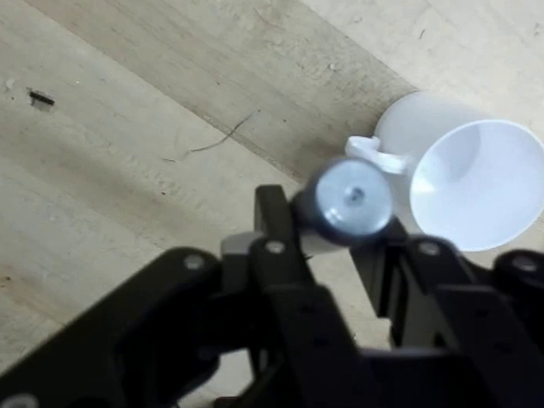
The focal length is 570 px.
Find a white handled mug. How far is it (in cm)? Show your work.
Position in the image: (464, 162)
Edge pixels: (401, 98), (518, 234)
Apparent span = √((518 − 401)² + (234 − 98)²) = 179 px
True span ≈ 10.1 cm
Distance from the camera = focal length × true span / apparent span = 570 × 10.1 / 179 = 32.2 cm
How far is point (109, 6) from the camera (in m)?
0.334
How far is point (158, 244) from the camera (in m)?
0.388
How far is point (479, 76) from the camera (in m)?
0.354
